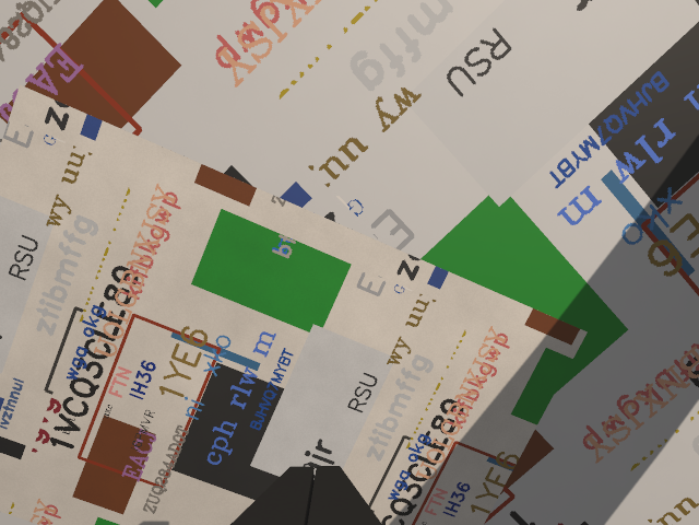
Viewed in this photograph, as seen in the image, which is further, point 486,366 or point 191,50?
point 486,366

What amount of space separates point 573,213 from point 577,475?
143 mm

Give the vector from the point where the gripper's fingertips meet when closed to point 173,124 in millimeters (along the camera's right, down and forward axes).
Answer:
(-73, -117, 118)

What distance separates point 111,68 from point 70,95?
2.3cm

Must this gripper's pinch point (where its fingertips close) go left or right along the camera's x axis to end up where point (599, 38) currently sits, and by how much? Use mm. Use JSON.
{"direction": "right", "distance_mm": 124}

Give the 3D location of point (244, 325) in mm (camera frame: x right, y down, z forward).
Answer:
(-53, 31, 270)

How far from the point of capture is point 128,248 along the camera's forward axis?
260 millimetres

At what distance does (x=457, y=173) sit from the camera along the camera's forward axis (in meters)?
0.260

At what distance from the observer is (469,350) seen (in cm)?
27.8

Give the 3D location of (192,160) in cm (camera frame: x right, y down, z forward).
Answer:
(-7.3, -4.8, 25.3)

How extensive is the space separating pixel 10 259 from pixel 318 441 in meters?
0.176

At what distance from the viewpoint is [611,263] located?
0.272 meters

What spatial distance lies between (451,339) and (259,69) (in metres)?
0.161

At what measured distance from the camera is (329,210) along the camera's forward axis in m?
0.261

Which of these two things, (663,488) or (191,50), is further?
(663,488)

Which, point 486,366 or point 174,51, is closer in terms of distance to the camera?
point 174,51

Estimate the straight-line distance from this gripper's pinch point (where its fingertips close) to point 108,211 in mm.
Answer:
180

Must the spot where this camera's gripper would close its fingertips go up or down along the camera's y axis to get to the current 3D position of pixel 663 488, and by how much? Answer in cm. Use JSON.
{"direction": "down", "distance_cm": 7.2}

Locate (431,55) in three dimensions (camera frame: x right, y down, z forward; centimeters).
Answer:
(3.8, -9.5, 24.9)

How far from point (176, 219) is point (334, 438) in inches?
5.42

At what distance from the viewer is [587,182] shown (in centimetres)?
26.4

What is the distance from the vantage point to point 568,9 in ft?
0.813

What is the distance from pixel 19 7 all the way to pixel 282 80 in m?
0.118

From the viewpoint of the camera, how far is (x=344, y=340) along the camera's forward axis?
0.274 m

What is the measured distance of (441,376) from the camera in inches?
11.01
